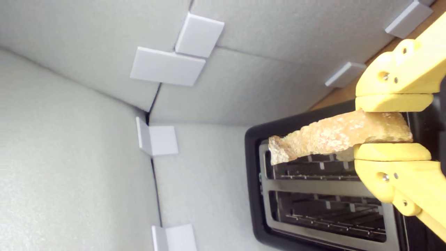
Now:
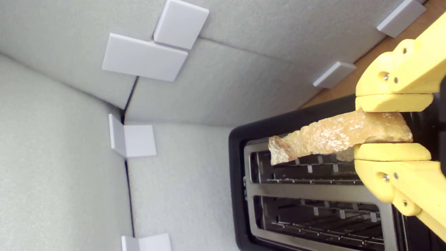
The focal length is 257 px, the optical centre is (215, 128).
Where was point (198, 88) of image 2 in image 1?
[215, 91]
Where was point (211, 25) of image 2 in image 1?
[226, 35]
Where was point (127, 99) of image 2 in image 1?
[152, 103]
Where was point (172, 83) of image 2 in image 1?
[192, 87]
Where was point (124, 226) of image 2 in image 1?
[153, 217]
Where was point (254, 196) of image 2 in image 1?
[269, 191]
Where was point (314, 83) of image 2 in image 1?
[326, 83]
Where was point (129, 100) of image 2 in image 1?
[153, 103]
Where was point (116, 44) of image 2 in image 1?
[143, 56]
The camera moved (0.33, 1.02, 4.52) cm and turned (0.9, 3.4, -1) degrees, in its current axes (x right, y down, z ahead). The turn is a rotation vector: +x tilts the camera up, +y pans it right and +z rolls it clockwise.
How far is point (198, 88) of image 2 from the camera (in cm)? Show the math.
Same point in image 1: (215, 91)
Lens distortion: small
Corrected for the turn = (215, 91) rotated by (-0.9, -3.4, 1) degrees = (200, 95)
Disparity in y = 95 - 88 = 7 px, too small to triangulate
Depth: about 55.8 cm
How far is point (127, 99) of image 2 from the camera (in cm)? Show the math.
Same point in image 1: (152, 103)
Lens distortion: small
Corrected for the turn = (152, 103) rotated by (-0.9, -3.4, 1) degrees = (136, 105)
Disparity in x = 136 - 127 = 9 px, too small to triangulate
Depth: about 54.8 cm
